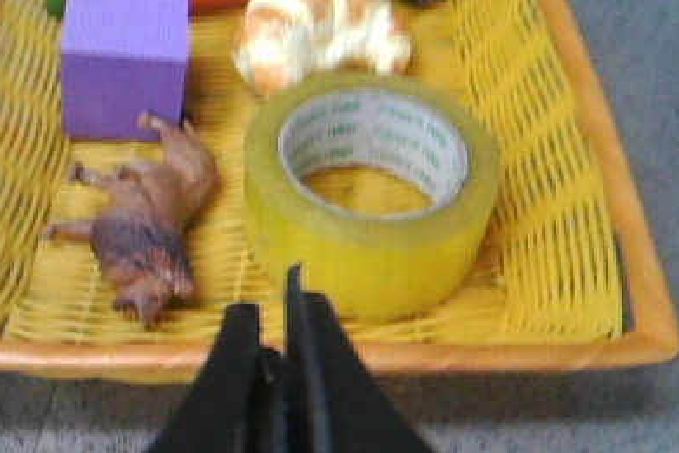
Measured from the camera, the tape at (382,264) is 13.2 in away.
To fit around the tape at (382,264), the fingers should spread 4.1 in.
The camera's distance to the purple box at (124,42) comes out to 16.0 in.
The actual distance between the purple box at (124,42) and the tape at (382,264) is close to 6.5 in.
